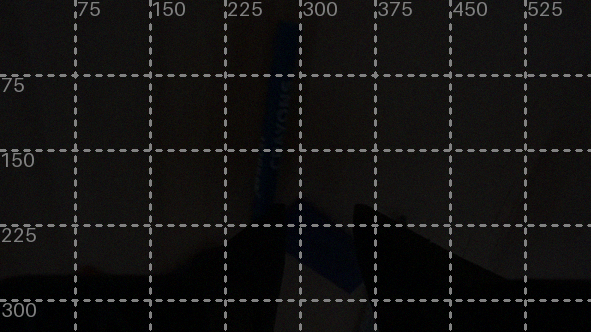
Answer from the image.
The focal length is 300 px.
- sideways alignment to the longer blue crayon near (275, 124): 1.7 cm left
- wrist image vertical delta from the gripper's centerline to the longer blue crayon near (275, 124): 3.5 cm up
